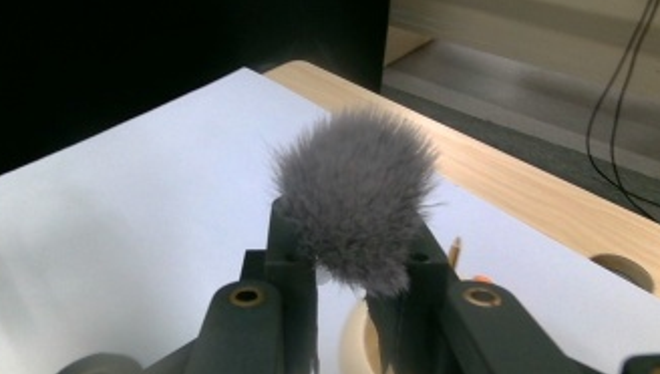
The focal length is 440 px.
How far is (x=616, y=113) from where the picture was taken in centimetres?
152.3

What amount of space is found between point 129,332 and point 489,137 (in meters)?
1.499

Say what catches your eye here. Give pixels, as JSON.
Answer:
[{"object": "thin stick", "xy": [455, 254]}]

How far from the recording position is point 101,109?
94.8 cm

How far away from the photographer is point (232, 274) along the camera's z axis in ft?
1.254

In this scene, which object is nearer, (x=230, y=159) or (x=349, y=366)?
(x=349, y=366)

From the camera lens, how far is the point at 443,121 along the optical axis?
5.530 feet

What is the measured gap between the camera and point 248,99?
607 millimetres

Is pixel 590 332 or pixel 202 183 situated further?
pixel 202 183

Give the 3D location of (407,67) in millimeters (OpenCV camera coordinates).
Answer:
(341, -533, 1992)

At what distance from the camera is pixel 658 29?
3.938 feet

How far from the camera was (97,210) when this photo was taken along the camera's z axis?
0.455 meters

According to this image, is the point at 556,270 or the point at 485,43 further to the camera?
the point at 485,43

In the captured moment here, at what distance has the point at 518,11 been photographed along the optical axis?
1.424m

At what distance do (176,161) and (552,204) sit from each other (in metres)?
0.412

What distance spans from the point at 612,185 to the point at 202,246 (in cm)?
140.0

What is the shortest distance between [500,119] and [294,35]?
854mm

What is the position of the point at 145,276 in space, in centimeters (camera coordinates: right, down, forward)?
(-16.8, 8.1, 38.4)
